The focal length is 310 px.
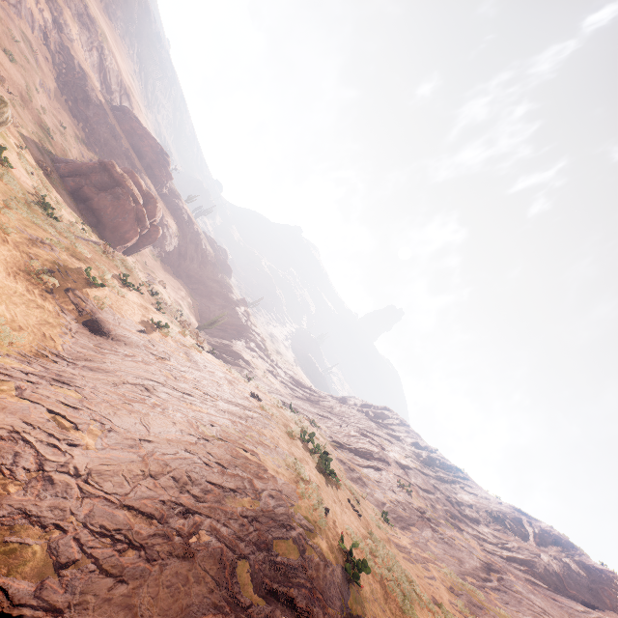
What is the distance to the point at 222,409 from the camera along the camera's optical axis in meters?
8.64

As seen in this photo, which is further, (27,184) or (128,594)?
(27,184)

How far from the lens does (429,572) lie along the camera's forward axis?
11.2 metres

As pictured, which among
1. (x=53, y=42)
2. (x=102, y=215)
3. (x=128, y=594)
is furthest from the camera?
(x=53, y=42)

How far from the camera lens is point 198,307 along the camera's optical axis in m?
51.0

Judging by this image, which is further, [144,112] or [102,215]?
[144,112]

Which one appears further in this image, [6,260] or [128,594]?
[6,260]

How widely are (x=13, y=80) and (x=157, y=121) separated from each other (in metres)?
62.9

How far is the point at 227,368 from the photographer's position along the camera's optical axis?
1507 centimetres

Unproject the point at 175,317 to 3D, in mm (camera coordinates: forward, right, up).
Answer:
(30594, -13241, -813)

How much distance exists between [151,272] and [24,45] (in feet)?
78.5

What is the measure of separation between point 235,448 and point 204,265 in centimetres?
5651

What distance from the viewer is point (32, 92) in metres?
26.8

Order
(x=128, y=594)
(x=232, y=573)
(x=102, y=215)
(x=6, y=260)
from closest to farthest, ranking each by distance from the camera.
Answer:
1. (x=128, y=594)
2. (x=232, y=573)
3. (x=6, y=260)
4. (x=102, y=215)

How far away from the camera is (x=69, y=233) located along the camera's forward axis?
12836 mm

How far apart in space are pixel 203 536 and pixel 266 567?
1092 millimetres

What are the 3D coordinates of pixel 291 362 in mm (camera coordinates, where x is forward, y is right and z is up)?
(66188, -3826, -11479)

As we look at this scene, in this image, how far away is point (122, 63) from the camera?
58.4m

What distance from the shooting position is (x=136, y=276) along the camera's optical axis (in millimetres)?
17750

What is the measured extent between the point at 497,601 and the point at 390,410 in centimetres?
4591

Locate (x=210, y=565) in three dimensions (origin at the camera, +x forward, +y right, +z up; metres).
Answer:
(4.21, -1.34, -3.49)

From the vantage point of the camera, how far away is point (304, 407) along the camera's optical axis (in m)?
38.5

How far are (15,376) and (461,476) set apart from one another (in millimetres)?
44832
